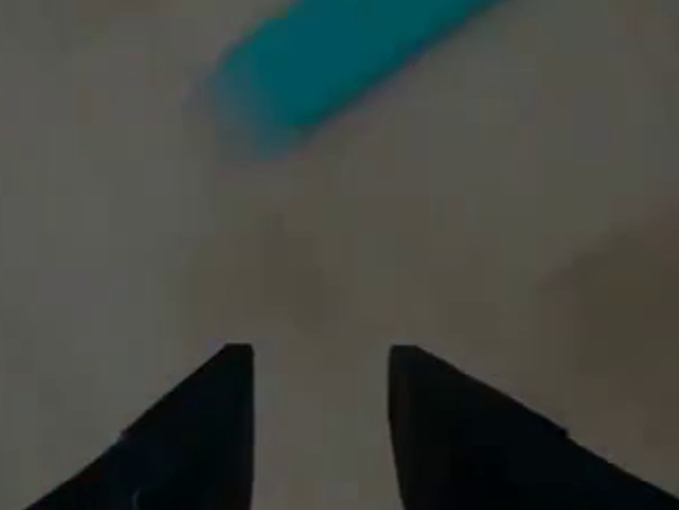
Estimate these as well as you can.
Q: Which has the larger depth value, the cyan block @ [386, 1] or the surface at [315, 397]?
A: the surface at [315, 397]
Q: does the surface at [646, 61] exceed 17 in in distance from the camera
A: nope
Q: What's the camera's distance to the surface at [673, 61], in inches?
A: approx. 6.8 in
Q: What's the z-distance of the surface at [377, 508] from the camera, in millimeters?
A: approx. 193 mm
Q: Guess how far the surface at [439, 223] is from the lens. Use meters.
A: approx. 0.181 m
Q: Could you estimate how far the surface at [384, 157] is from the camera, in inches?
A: approx. 7.1 in
